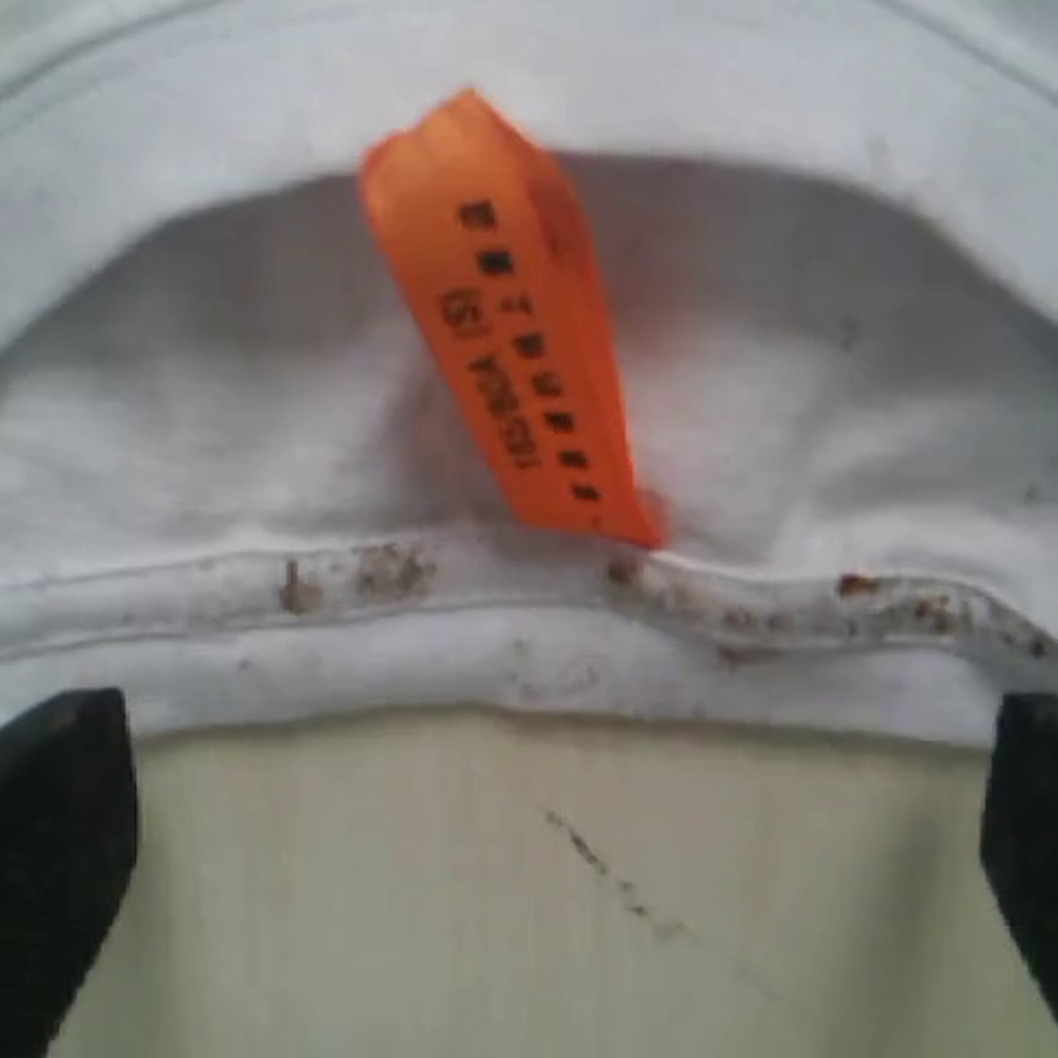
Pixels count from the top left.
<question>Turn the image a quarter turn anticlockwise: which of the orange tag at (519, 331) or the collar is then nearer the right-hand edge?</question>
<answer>the collar</answer>
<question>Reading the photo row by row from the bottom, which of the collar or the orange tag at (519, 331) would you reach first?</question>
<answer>the collar</answer>
